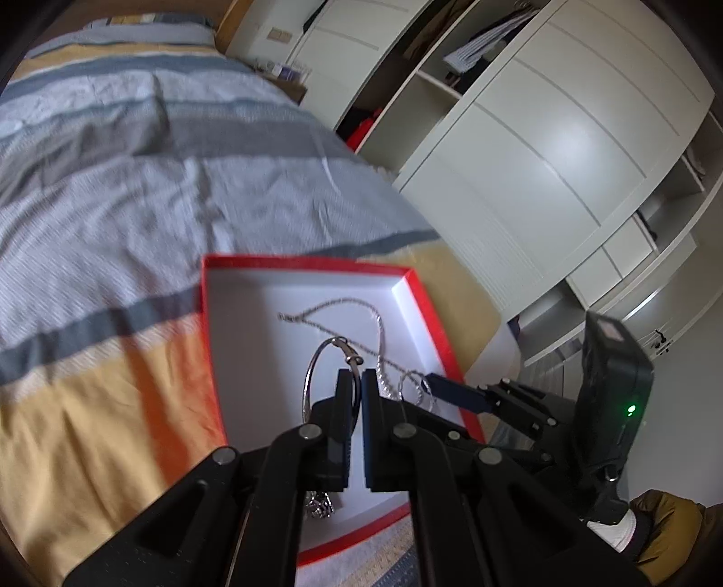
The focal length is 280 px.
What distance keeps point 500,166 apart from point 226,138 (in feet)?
3.109

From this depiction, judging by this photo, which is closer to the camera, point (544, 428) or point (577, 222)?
point (544, 428)

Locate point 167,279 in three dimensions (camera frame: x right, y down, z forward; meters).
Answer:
(-0.147, -0.019, 0.178)

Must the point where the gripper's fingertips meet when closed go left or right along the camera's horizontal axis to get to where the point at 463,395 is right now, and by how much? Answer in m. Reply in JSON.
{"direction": "right", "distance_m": 0.080}

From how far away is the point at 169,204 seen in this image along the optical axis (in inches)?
8.18

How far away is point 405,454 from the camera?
6.9 centimetres

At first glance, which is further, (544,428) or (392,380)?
(392,380)

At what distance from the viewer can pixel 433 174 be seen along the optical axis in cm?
104.4

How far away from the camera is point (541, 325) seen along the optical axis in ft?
3.952

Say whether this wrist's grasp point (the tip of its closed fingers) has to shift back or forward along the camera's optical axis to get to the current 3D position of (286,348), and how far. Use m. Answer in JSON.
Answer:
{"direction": "forward", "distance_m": 0.080}

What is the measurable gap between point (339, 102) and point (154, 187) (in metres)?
1.399

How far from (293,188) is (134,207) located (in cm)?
19.6

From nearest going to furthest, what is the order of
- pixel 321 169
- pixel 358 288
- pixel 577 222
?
1. pixel 358 288
2. pixel 321 169
3. pixel 577 222

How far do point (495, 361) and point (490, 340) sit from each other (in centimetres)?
3.5

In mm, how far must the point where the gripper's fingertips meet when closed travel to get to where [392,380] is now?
126

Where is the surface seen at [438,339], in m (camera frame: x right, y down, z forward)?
(0.079, 0.034, 0.262)

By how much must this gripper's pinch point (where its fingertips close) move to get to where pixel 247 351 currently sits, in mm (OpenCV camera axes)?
(-80, 0, 60)

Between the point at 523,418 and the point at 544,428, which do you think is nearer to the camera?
the point at 544,428

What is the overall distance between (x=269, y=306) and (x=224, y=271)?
0.163ft

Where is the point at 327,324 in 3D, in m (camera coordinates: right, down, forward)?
(-0.027, 0.018, 0.244)

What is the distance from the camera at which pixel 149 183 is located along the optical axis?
203 mm

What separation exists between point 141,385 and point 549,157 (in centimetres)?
117.5

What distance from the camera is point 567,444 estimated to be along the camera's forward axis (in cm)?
12.0

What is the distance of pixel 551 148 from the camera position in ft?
2.302

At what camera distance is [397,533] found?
15.3 cm

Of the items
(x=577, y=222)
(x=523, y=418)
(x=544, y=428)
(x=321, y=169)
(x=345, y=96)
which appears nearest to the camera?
(x=544, y=428)

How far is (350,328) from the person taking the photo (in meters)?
0.255
